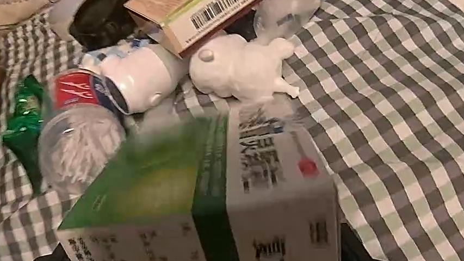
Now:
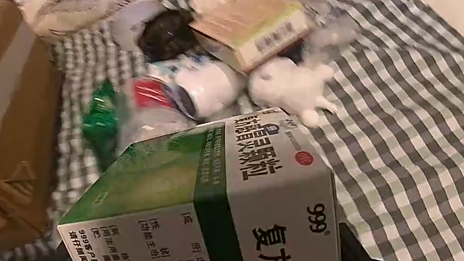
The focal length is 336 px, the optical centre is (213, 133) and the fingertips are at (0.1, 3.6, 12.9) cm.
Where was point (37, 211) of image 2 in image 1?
out of view
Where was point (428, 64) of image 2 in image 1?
[410, 33]
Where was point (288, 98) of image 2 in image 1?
[237, 83]
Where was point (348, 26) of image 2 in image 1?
out of view
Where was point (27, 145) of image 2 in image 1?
out of view
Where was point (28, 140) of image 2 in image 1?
out of view
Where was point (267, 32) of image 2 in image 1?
[206, 3]
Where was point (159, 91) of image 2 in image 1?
[85, 85]
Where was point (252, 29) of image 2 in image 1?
[188, 1]
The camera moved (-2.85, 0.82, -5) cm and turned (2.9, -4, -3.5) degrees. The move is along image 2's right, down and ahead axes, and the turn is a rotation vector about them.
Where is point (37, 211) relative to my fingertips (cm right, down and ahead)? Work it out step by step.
Same point in image 1: out of view, so can't triangulate
Estimated depth ≈ 27.1 cm
Right of the camera ≈ -16.0 cm
Down from the camera ≈ 7.1 cm
From the fingertips = (right, down, depth) - fingertips = (-16.0, 7.1, 27.1) - (0.1, 3.6, 12.9) = (-16.1, 3.5, 14.2) cm
Is that point where the fingertips would close? no
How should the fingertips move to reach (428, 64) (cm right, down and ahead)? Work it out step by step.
Same point in image 1: (410, 33)
Lens distortion: too large to triangulate
Estimated depth ≈ 25.8 cm
Right of the camera ≈ 19.8 cm
Down from the camera ≈ -6.3 cm
From the fingertips = (right, down, depth) - fingertips = (19.8, -6.3, 25.8) - (0.1, 3.6, 12.9) = (19.7, -9.9, 12.9) cm
Is that point where the fingertips would close? no
